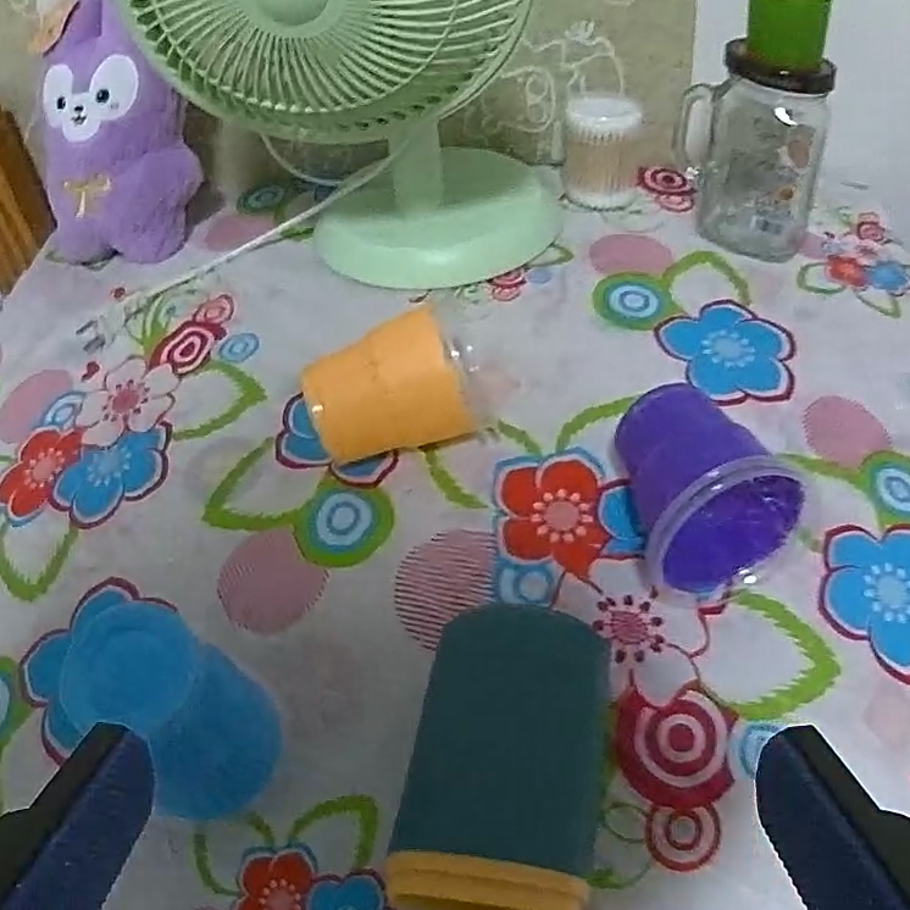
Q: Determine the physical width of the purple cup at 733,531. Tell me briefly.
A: Looks like 0.090 m.
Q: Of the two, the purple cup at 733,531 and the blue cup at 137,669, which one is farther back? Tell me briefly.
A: Probably the purple cup.
